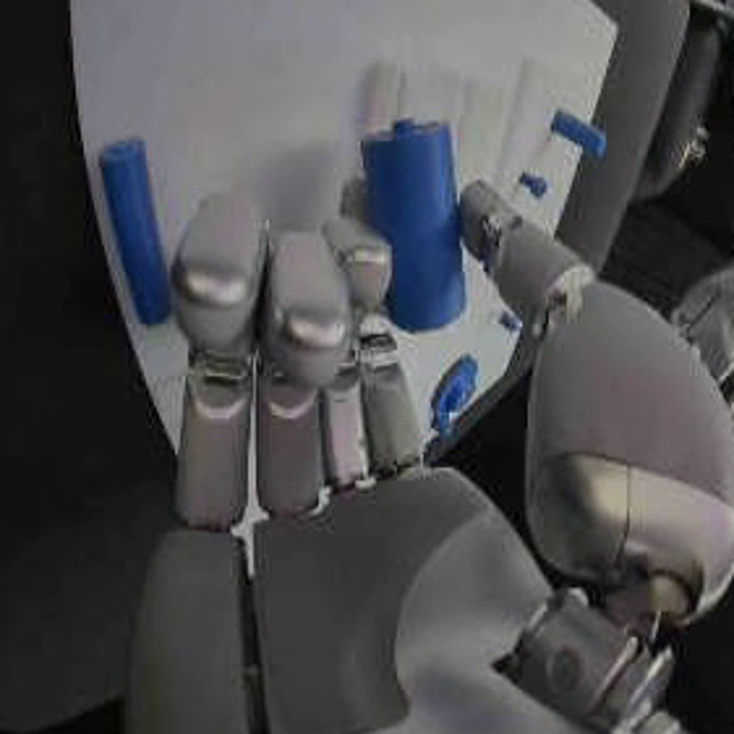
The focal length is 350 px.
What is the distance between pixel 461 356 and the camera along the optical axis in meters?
0.337

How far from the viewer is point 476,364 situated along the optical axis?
0.356 meters

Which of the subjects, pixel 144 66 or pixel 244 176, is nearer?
pixel 144 66

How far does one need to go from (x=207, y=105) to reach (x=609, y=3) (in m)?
0.326

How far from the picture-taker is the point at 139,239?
93 mm

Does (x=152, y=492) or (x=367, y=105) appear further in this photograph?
(x=152, y=492)

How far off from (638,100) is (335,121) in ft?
1.604

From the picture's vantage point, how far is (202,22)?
79mm

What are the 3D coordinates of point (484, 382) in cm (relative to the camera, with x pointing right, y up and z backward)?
(15.1, -2.0, -44.1)

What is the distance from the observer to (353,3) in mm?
99

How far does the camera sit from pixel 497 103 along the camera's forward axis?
0.553 ft

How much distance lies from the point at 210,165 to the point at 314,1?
0.059 metres

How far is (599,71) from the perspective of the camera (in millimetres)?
219

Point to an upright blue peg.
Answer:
[416,223]

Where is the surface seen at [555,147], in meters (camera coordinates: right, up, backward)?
(0.155, 0.142, -0.235)

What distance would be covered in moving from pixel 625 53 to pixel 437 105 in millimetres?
300

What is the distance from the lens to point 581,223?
0.398 metres

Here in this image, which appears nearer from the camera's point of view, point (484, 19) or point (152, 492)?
point (484, 19)
